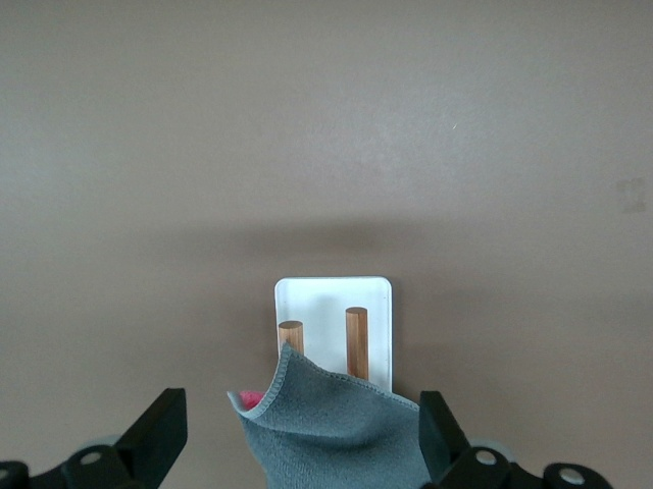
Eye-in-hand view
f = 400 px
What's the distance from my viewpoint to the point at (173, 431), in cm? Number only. 13.8
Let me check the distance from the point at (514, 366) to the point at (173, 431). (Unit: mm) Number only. 319
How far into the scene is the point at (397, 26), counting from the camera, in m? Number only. 0.323
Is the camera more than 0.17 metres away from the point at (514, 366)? yes
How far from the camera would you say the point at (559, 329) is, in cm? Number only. 35.3
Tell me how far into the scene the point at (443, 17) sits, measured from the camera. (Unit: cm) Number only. 31.9
